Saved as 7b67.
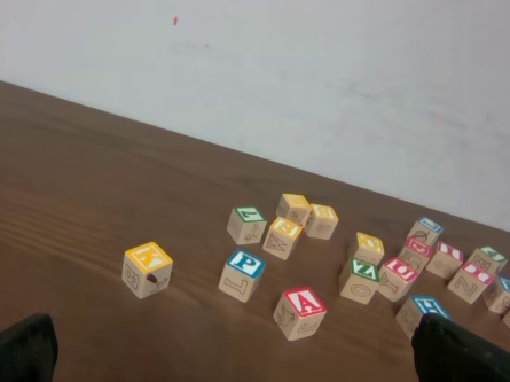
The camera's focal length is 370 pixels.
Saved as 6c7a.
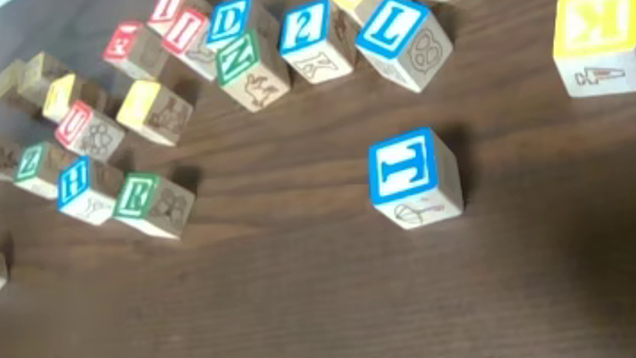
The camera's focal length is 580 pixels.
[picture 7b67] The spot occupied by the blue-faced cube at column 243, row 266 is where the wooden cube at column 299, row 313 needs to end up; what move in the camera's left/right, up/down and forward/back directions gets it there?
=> left 4.4 cm, up 3.3 cm, forward 3.0 cm
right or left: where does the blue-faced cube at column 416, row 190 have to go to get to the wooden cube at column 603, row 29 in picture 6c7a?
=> right
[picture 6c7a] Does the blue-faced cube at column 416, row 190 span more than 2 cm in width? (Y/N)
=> Y
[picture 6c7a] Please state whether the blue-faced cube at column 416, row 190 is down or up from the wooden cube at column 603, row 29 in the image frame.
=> down
